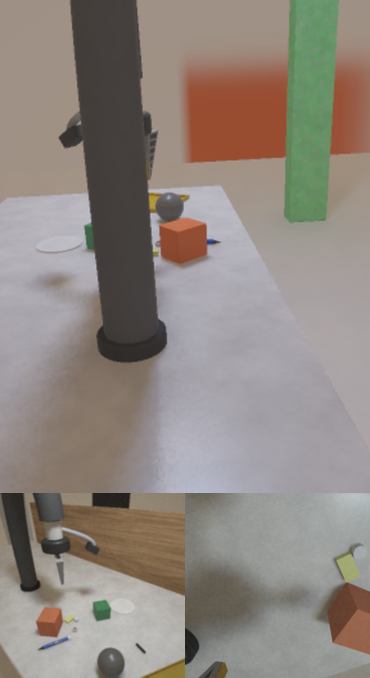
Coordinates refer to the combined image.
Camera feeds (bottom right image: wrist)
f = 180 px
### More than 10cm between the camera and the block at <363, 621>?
yes

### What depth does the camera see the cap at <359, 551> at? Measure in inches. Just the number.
7.9

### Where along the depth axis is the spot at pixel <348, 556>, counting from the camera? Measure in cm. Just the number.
20.8

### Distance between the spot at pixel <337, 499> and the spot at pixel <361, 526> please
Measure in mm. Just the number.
41

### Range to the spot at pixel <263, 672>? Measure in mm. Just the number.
355

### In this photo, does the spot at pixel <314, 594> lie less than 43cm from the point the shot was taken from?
yes

